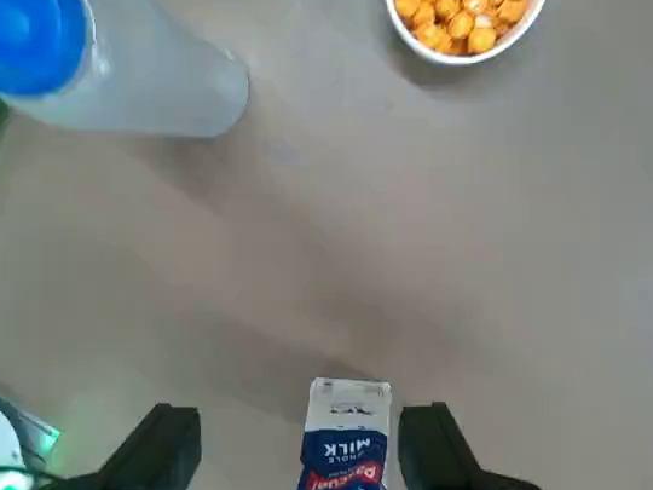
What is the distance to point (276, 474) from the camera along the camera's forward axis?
0.52 m

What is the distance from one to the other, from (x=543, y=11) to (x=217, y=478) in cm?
57.2

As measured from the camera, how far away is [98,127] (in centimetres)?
25.6

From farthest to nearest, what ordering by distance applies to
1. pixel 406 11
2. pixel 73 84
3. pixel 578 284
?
pixel 578 284
pixel 406 11
pixel 73 84

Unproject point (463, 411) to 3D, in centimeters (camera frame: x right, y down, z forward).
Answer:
(14.3, 17.4, 47.8)

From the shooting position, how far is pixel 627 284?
1.421 feet

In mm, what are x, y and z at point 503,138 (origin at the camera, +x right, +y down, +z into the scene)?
(158, -95, 418)

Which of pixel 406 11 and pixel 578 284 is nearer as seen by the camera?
pixel 406 11

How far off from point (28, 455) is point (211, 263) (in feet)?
1.11

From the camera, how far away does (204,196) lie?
1.500 ft

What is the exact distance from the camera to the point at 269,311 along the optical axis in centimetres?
47.6

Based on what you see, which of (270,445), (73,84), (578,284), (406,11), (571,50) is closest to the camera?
(73,84)

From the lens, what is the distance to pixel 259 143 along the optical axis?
44.1cm

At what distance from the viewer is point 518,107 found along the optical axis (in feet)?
1.35

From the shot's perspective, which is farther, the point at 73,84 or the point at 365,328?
the point at 365,328

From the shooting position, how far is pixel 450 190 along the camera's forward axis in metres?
0.43

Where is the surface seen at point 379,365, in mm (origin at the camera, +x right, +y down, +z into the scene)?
(54, 125, 476)

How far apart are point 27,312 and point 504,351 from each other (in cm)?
50.5

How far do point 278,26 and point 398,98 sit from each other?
4.83 inches

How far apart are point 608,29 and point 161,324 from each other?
19.56 inches

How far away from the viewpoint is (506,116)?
414mm

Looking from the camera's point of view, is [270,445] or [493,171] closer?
[493,171]

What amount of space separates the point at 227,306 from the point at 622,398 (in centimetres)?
41.0
